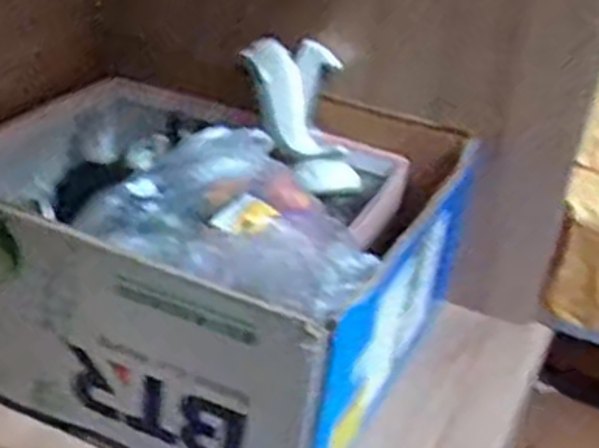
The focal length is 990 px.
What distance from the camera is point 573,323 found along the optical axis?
197.6 cm

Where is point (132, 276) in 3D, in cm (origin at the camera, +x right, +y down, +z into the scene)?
(-10.0, 3.2, 58.9)

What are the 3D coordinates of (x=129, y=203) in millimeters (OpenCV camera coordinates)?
(-115, -14, 665)

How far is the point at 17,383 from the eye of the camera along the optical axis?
2.175 ft

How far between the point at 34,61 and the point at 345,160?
32.4 centimetres

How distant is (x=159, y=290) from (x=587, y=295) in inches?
58.84

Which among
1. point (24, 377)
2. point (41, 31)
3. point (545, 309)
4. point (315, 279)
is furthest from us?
point (545, 309)

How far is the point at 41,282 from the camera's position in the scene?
0.62 metres

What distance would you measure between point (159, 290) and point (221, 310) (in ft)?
0.13

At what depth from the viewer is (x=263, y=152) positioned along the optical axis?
2.515 ft

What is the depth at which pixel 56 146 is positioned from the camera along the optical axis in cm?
86.0

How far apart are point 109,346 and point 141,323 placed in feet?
0.12

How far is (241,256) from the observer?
60.4cm

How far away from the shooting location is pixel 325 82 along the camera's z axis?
0.81 metres

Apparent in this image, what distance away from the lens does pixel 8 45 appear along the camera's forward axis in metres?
0.91

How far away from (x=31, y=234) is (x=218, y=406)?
15.8cm

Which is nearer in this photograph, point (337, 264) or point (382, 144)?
point (337, 264)

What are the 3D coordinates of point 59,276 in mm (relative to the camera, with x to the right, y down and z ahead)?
(-151, 33, 614)

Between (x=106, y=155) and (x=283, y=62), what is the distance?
7.02 inches

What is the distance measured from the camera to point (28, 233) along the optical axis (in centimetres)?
61.1

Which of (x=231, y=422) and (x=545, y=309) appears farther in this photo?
(x=545, y=309)

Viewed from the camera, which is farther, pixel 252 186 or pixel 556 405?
pixel 556 405

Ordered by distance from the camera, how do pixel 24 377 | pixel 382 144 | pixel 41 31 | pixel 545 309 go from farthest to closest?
pixel 545 309 → pixel 41 31 → pixel 382 144 → pixel 24 377
